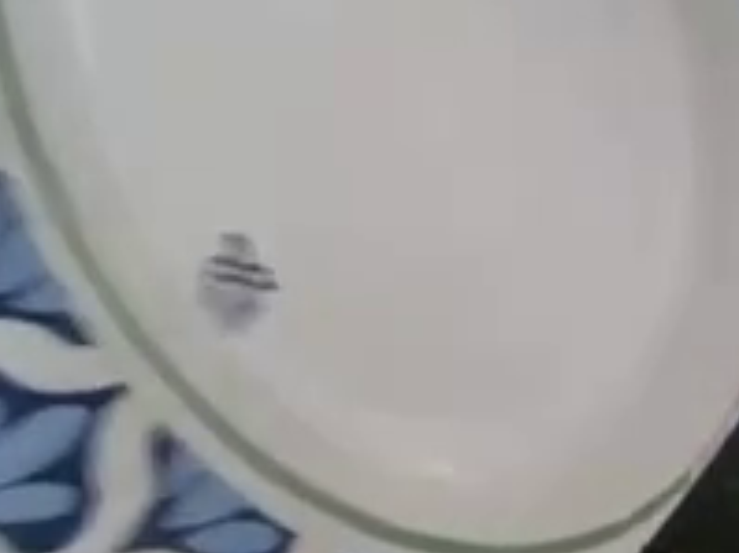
Operator: What's the camera depth reading for the point at [480, 313]?
Robot: That's 6.6 inches.
Operator: Compare the depth of the point at [209, 298] and the point at [714, 406]; which is closer to the camera?
Robot: The point at [714, 406] is the nearer one.
Operator: Depth reading at the point at [551, 180]?
Robot: Somewhere near 6.2 inches.
Operator: depth from camera for the point at [714, 113]
Robot: 5.4 inches, roughly.
Operator: Next: the point at [707, 113] or the point at [432, 402], which is closer to the camera?
Robot: Closer: the point at [707, 113]
Operator: Roughly how far is the point at [707, 113] from the point at [551, 180] in the actual scene?
Robot: They're about 1.0 inches apart.
